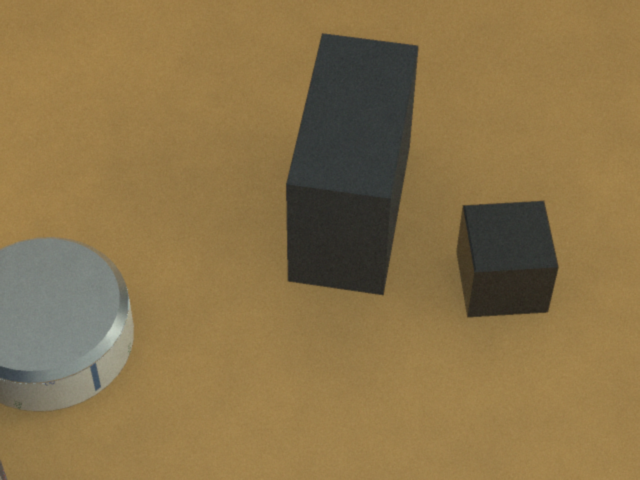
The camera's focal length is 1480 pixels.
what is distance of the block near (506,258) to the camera around 72.1 cm
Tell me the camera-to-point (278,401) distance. around 71.9 cm
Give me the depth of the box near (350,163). around 70.4 cm
